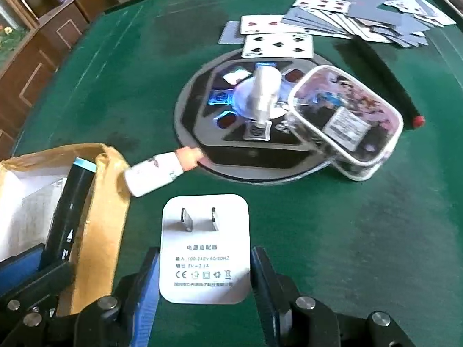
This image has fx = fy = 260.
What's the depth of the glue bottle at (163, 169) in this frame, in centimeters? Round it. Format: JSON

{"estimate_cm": 22}

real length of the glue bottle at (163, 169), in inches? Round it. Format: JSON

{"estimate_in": 3}

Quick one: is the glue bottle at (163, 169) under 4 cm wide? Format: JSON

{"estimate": true}

